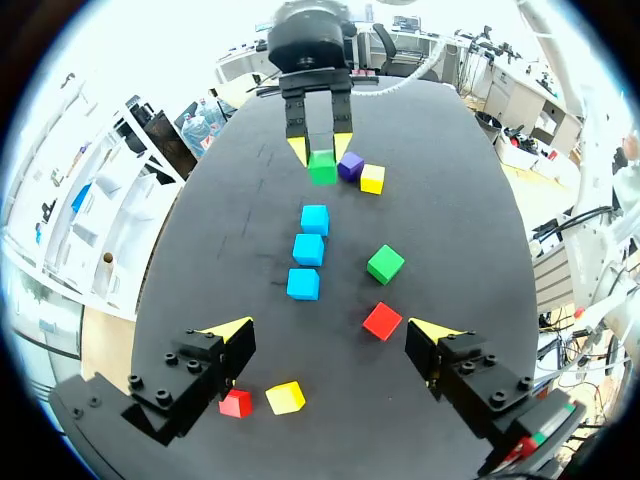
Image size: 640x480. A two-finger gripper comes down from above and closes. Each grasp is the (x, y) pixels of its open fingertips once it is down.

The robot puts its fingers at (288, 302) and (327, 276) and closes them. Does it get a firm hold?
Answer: Yes

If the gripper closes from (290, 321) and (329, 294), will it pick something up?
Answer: No

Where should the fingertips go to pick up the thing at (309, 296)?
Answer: [[285, 287], [328, 288]]

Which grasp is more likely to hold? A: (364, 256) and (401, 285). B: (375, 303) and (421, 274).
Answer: A

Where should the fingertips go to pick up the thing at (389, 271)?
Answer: [[373, 289], [394, 249]]

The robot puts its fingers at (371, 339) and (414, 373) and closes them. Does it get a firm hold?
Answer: No

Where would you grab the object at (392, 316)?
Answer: [[362, 309], [397, 336]]

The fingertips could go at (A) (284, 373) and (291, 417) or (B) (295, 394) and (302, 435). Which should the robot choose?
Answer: A

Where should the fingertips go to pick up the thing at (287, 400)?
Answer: [[273, 376], [303, 415]]

